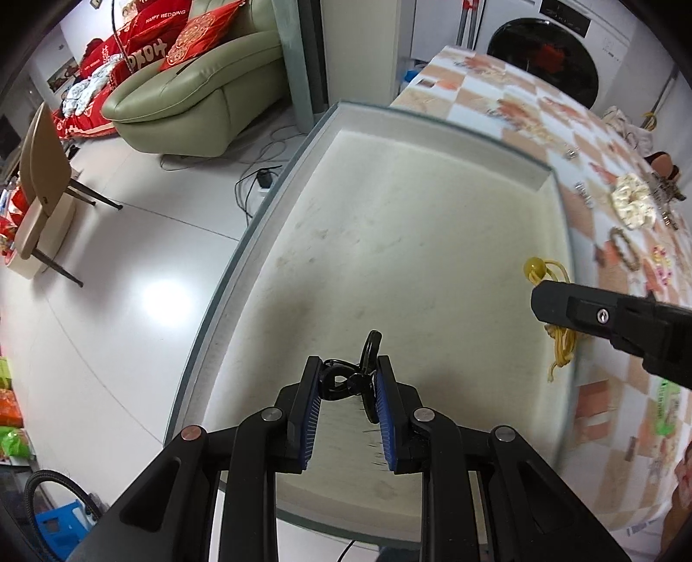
(1) Am I right that the surface at (444, 184) is closer to the camera than the surface at (389, 101), or not?
Solution: yes
(2) From the camera, how far is the surface at (371, 225) in cm? Roughly is fine. Just the number.
Solution: 18
(3) How much distance lies between the surface at (444, 184) and the surface at (473, 297), point to point in cm? Roughly is fine. Just the number.
Solution: 10
(4) Looking at this photo, is the surface at (415, 186) farther from the camera than the surface at (473, 297)?
Solution: yes
(5) What's the range from the camera to the surface at (390, 235) in cm? Roughly is fine. Just the number.
Solution: 18
